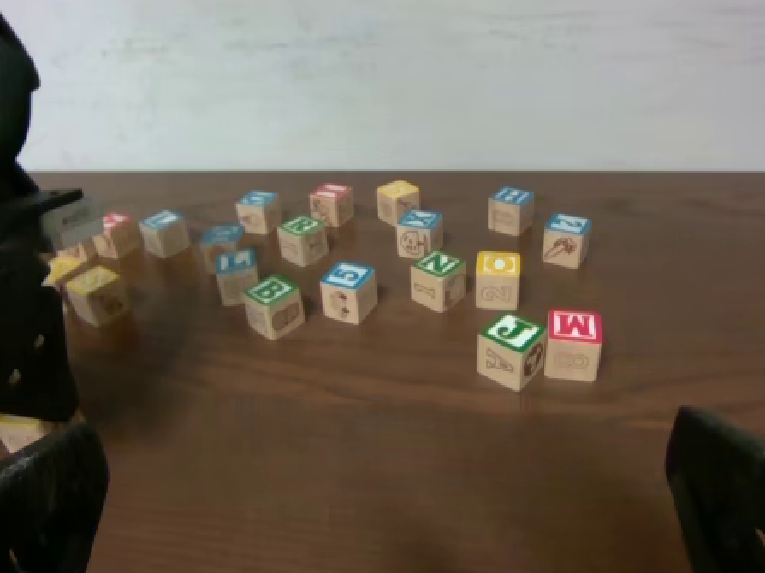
Query: Suppose the left side of the image were blacked out. Would the yellow-faced cube @ [500, 264] be hidden?
Result: no
Query: Would the yellow-faced cube @ [500, 264] be on the left or right hand side of a person looking over the camera's shoulder?
Result: right
